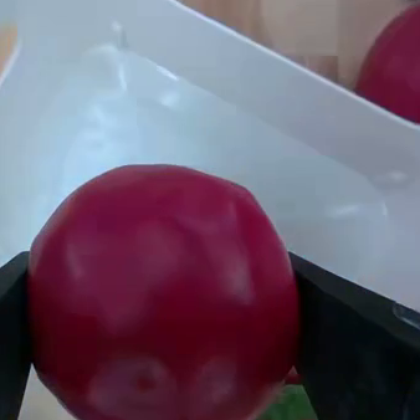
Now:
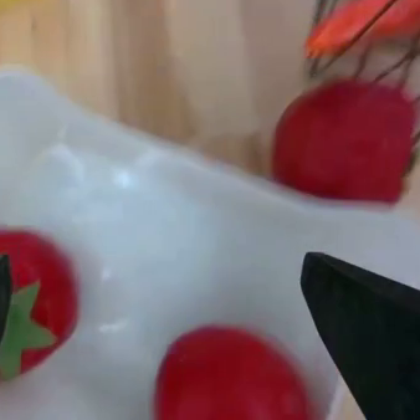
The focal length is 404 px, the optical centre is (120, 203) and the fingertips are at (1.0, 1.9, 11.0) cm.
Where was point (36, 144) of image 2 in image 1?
[88, 39]
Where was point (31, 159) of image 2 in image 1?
[78, 57]
